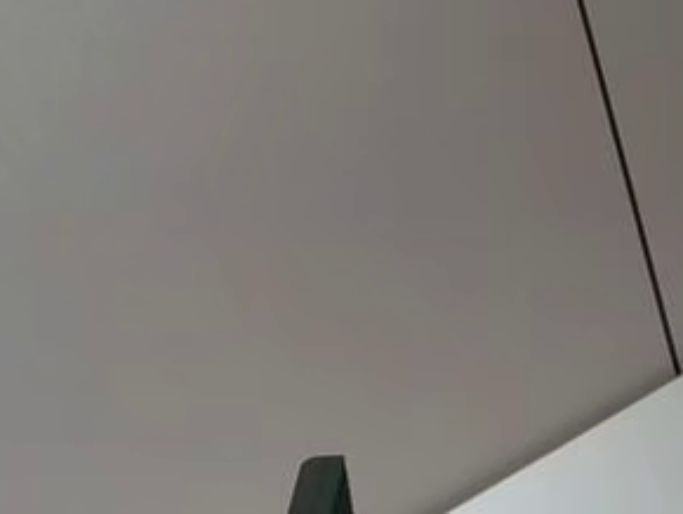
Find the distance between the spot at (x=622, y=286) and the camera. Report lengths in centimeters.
57.1 cm
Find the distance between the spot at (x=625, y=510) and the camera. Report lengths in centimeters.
50.0 cm
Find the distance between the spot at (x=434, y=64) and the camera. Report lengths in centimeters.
50.0 cm
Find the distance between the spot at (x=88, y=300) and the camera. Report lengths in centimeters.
48.0 cm
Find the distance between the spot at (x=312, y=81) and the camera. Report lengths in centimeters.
48.3 cm
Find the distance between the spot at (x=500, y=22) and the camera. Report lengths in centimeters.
50.4 cm
